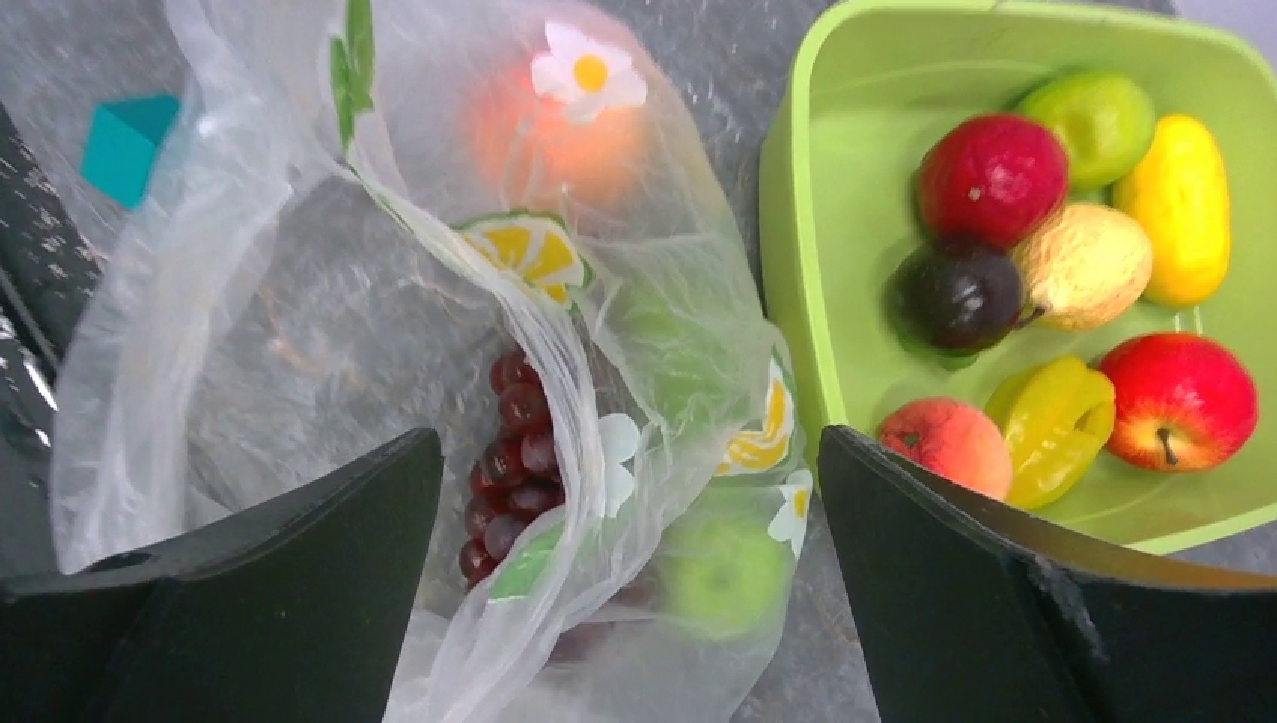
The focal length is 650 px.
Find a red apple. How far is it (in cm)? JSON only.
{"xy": [1181, 380], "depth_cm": 35.0}
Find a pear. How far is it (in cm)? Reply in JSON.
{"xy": [1083, 259], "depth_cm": 34.2}
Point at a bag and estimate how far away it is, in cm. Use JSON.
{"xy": [326, 225], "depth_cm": 29.1}
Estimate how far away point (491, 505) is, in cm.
26.9
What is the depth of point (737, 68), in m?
0.365
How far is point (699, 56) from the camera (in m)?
0.358
